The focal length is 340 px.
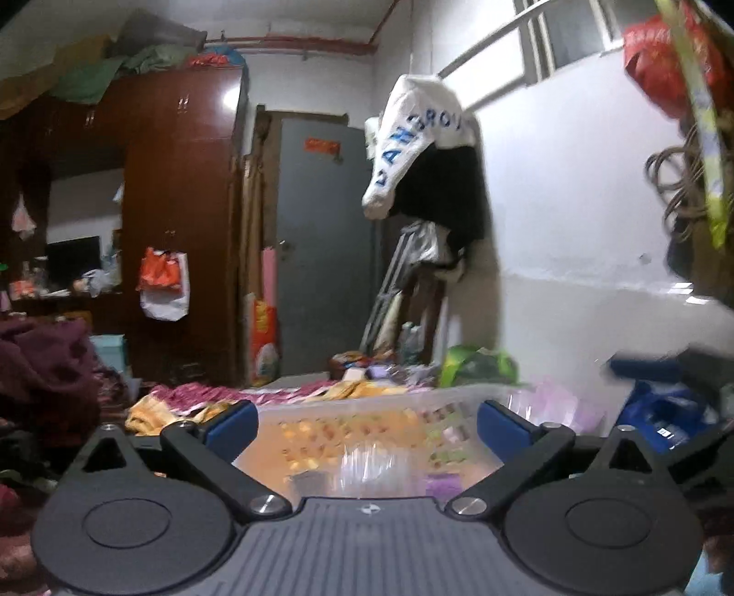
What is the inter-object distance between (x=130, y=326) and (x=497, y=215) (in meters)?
2.256

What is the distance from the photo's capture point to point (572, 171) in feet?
2.590

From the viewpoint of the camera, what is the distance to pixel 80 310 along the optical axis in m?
1.795

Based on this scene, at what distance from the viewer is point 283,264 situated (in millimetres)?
2467

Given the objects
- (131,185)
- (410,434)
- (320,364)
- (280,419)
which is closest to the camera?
(280,419)

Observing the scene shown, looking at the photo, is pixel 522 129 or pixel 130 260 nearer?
pixel 522 129

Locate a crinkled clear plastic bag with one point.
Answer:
[367,467]

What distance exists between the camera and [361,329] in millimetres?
2746

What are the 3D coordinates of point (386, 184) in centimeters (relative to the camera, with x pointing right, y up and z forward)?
(6.7, 46.2, 105.3)

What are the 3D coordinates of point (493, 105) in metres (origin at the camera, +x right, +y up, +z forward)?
(0.501, 0.873, 1.082)

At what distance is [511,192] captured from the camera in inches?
42.22

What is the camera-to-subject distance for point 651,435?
48.3 cm

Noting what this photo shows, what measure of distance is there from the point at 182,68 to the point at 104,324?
6.145 feet

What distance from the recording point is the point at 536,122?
2.919 ft

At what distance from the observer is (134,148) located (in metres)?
1.672

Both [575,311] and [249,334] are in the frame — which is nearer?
[575,311]

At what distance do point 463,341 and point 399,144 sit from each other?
0.844 metres

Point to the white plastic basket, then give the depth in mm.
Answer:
(458, 396), 334 mm

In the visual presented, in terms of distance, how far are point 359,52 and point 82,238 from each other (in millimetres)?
2725
